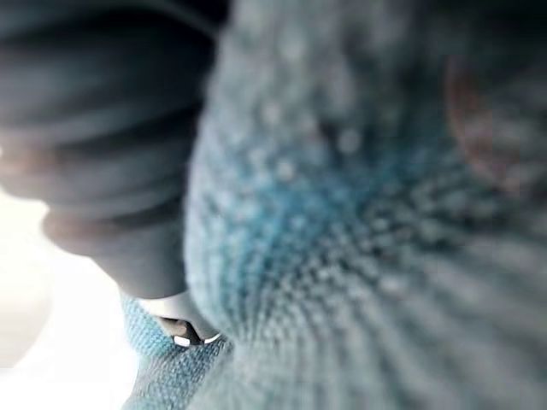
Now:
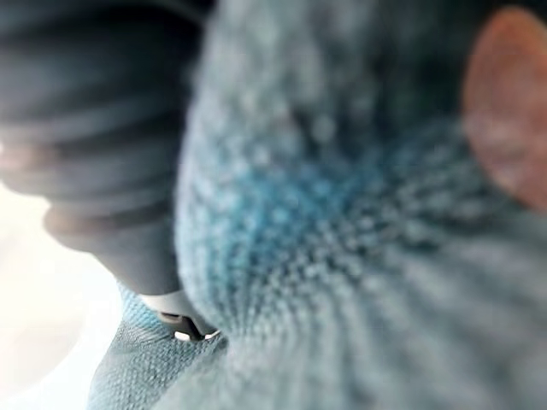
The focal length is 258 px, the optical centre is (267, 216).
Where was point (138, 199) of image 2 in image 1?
on the gripper
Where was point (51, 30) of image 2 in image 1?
on the gripper
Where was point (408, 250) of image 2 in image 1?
moved
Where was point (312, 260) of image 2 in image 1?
moved
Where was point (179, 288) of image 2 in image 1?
on the gripper
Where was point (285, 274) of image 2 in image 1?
moved
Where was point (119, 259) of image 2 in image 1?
on the gripper
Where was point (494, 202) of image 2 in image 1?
on the gripper
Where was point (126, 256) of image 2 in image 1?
on the gripper
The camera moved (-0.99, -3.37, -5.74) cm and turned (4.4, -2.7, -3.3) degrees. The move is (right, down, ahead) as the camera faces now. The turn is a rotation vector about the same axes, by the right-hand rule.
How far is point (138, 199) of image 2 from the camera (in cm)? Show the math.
Same point in image 1: it moves with the camera, so can't triangulate
Estimated depth ≈ 5.4 cm
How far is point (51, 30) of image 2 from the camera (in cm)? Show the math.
Same point in image 1: it moves with the camera, so can't triangulate
Estimated depth ≈ 3.6 cm
